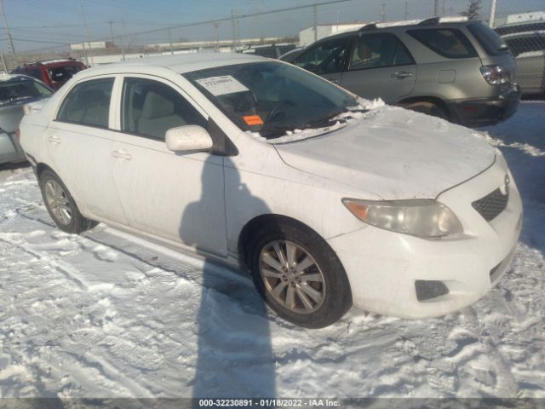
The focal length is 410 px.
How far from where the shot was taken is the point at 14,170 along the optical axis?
7383 mm

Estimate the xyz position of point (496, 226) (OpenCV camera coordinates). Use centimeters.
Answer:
(129, 13, 237)

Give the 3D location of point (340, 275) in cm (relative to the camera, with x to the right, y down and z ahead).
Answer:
(39, 41, 236)

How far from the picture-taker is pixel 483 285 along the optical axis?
7.52 ft

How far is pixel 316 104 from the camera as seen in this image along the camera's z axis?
3.32m

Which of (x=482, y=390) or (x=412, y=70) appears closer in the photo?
(x=482, y=390)

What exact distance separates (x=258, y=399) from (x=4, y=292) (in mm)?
2449

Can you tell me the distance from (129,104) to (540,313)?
3376 mm

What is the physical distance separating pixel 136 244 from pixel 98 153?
38.1 inches

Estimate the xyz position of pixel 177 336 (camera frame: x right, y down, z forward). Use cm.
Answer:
(-62, 87, 269)

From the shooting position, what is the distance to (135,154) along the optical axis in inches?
127

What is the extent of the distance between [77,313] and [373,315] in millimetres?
2131

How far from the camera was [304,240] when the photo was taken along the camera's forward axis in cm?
241

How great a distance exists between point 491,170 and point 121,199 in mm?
2816

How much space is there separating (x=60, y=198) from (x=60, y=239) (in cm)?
43

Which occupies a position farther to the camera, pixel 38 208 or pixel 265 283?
pixel 38 208

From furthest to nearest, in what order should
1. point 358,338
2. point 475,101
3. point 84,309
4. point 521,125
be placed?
1. point 521,125
2. point 475,101
3. point 84,309
4. point 358,338

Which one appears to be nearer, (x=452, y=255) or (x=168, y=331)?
(x=452, y=255)

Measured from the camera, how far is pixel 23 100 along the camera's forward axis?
288 inches

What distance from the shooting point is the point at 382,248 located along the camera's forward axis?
7.19 feet

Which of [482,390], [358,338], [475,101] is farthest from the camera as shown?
[475,101]

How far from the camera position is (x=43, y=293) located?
3.29 metres

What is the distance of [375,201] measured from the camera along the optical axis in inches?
86.7
